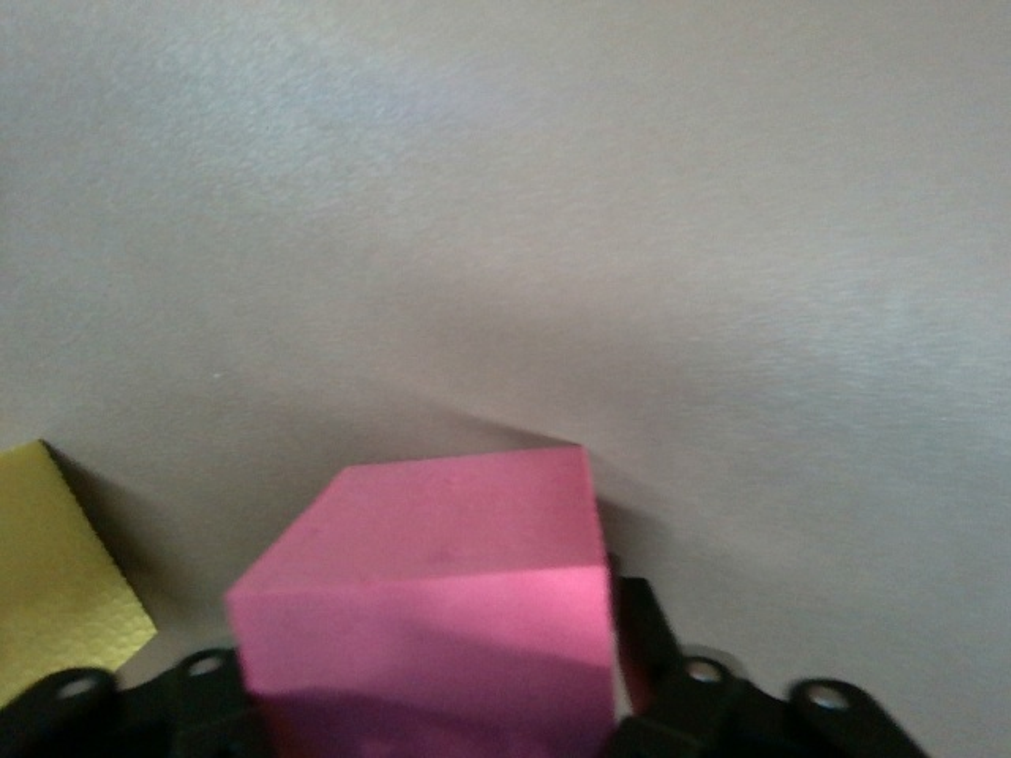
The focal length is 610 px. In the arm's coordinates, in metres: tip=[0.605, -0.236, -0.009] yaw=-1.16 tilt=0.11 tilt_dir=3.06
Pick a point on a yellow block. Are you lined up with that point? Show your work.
Yellow block: pixel (56, 569)
Where the gripper would land: (472, 617)
Error right in the image ≈ -0.099 m
Error up in the image ≈ 0.023 m
Image right, in the arm's axes = (cos(yaw), sin(yaw)) = (cos(-1.16), sin(-1.16)) = (0.399, -0.917)
Image up, in the arm's axes = (-sin(yaw), cos(yaw)) = (0.917, 0.399)
Move = error right × image right + error up × image up = -0.099 × (0.399, -0.917) + 0.023 × (0.917, 0.399) = (-0.018, 0.100) m
Target = tip + move = (0.605, -0.236) + (-0.018, 0.100) = (0.587, -0.136) m
Distance to move = √((-0.018)² + 0.100²) = 0.102 m
Lined up (within 0.02 m)? 0.102 ≥ 0.02, so no
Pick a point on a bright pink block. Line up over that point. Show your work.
Bright pink block: pixel (435, 599)
Where the gripper would land: (472, 617)
Error right in the image ≈ 0.004 m
Error up in the image ≈ 0.043 m
Image right, in the arm's axes = (cos(yaw), sin(yaw)) = (cos(-1.16), sin(-1.16)) = (0.399, -0.917)
Image up, in the arm's axes = (-sin(yaw), cos(yaw)) = (0.917, 0.399)
Move = error right × image right + error up × image up = 0.004 × (0.399, -0.917) + 0.043 × (0.917, 0.399) = (0.041, 0.013) m
Target = tip + move = (0.605, -0.236) + (0.041, 0.013) = (0.646, -0.223) m
Distance to move = √(0.041² + 0.013²) = 0.043 m
Lined up already (within 0.02 m)? 0.043 ≥ 0.02, so no
